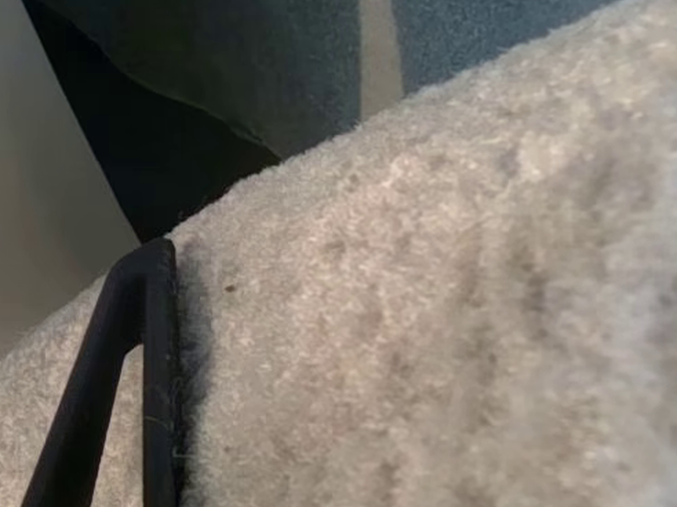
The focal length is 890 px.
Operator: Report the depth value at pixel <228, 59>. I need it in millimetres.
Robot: Maybe 538 millimetres.
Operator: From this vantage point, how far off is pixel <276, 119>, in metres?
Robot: That's 0.558 metres.
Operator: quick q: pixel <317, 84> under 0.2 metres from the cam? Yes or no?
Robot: no
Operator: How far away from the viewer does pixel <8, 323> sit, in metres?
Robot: Pixel <8, 323> sits about 0.282 metres away.
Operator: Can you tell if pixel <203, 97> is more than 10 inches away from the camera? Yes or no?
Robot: yes
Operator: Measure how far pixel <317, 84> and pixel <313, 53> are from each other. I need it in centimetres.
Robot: Somewhere around 2.5 centimetres.
